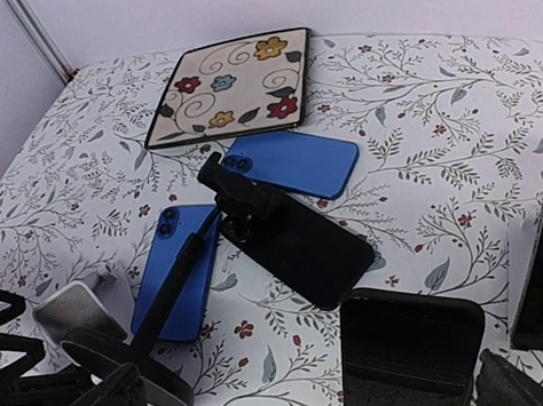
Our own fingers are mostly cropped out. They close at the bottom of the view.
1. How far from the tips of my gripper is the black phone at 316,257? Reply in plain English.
Distance from the fingertips to the black phone at 316,257: 24.5 cm.
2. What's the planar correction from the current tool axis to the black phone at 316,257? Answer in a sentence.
The gripper should go 0.9 cm to the right and 11.2 cm down.
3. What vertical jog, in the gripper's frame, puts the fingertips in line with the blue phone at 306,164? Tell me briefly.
Move 6.2 cm down.
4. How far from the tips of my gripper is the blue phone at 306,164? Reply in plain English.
Distance from the fingertips to the blue phone at 306,164: 31.9 cm.
